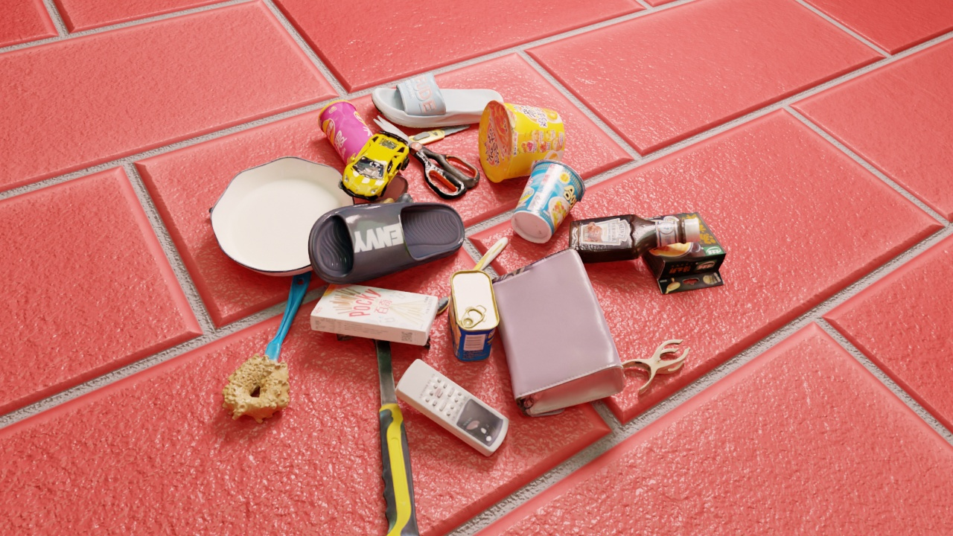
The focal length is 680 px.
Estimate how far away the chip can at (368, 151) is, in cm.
114.3
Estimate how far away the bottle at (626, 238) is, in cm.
105.4
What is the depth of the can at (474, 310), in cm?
94.2
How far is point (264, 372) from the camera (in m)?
0.895
